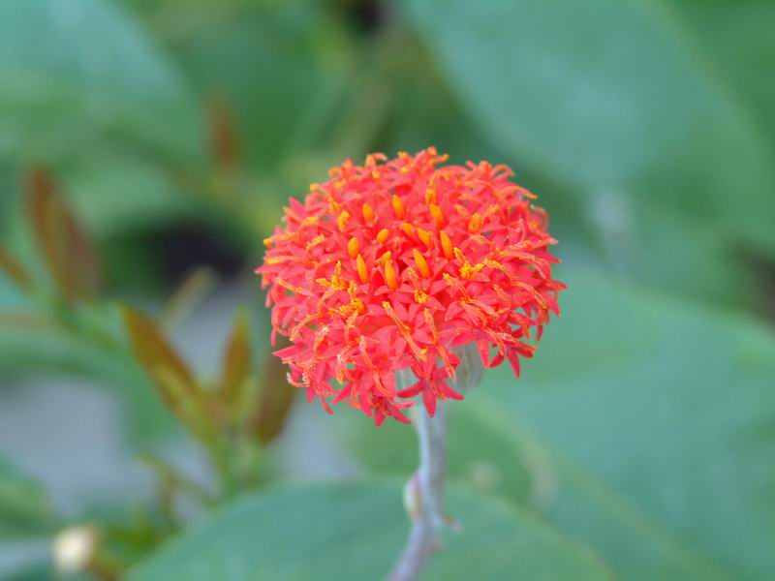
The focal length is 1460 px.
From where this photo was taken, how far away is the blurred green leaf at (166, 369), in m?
That's 0.173 metres.
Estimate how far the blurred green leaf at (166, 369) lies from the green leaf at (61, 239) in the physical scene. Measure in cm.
It comes to 3.0 centimetres.
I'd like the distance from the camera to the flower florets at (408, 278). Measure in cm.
It's roughly 13.8 centimetres from the lens.
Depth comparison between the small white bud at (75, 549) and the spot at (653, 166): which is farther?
The farther one is the spot at (653, 166).
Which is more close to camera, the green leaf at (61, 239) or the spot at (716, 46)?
The green leaf at (61, 239) is the nearer one.
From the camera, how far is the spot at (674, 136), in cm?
It's about 22.6 centimetres away.
